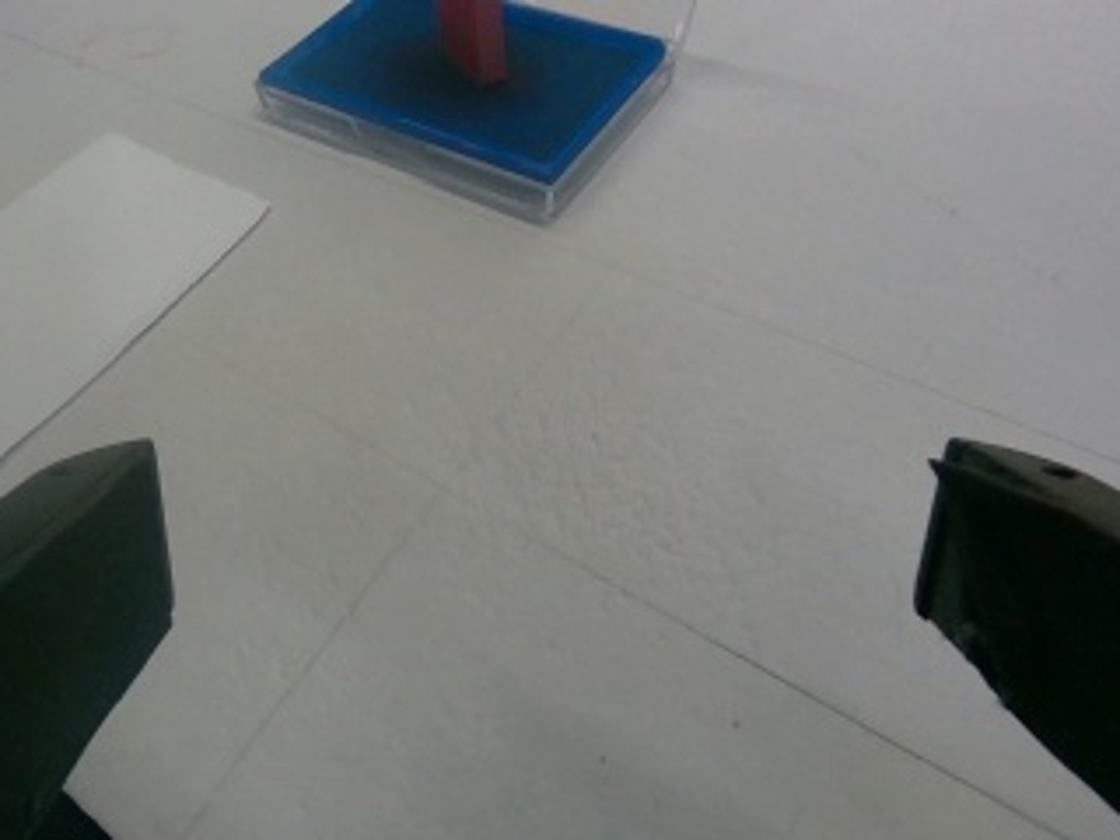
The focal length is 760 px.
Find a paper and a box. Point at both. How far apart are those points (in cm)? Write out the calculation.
Paper: pixel (29, 316), depth ≈ 25.8 cm
Box: pixel (432, 96), depth ≈ 27.4 cm
Offset in the image plane ≈ 15.9 cm
Depth offset = 27.4 - 25.8 = 1.6 cm
Straight-line distance = sqrt(offset in the image plane^2 + depth offset^2) = sqrt(15.9^2 + 1.6^2) = 16.0 cm
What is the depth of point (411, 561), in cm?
19.3
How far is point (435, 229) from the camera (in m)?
0.259
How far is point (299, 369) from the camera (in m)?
0.231
